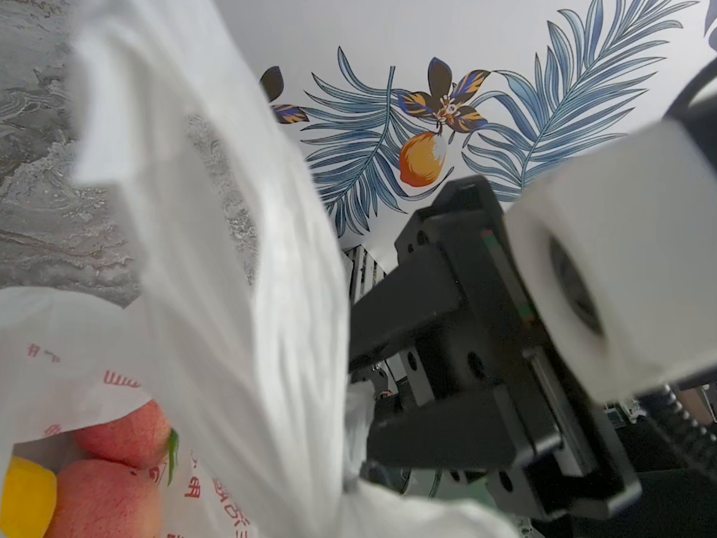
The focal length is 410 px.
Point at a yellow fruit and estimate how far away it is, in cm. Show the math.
Pixel: (420, 159)
Endpoints: (422, 133), (422, 186)
Size in pixels = 186 - 133 = 53 px
Real size: about 7.7 cm
Depth = focal length * real size / size in pixels = 410 * 7.7 / 53 = 59.6 cm
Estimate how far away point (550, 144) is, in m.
0.586
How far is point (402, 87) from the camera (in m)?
0.561
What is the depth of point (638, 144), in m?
0.064
